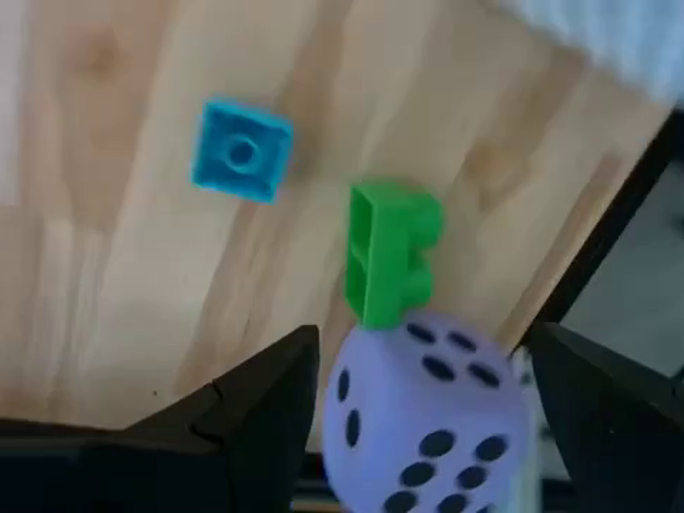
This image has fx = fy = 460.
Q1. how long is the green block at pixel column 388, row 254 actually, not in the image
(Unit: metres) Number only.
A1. 0.068

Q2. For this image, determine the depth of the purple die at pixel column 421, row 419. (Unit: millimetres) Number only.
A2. 186

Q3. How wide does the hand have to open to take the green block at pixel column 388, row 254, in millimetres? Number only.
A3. 36

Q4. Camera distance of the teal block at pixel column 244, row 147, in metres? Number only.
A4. 0.174

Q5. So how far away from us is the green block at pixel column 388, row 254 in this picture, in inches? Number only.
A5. 7.8

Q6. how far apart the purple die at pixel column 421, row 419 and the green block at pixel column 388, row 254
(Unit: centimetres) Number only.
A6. 6.9

